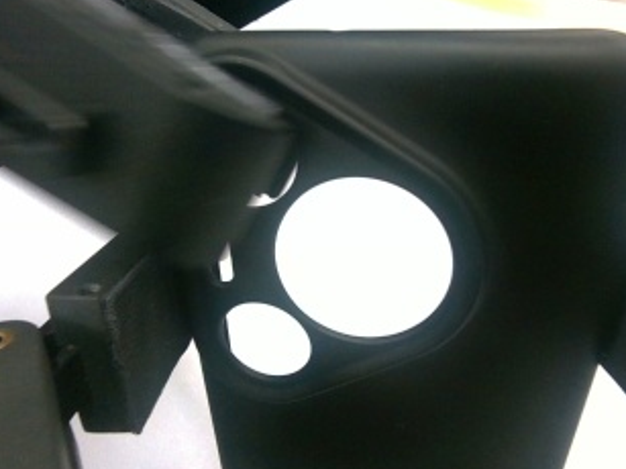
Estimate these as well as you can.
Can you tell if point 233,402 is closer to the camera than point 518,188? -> nope
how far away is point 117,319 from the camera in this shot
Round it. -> 3 inches, roughly.
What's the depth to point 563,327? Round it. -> Roughly 3 inches.
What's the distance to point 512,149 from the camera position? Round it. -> It's roughly 3 inches from the lens.
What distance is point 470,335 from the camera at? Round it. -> Roughly 3 inches.
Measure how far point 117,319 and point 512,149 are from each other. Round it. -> That's roughly 3 inches.
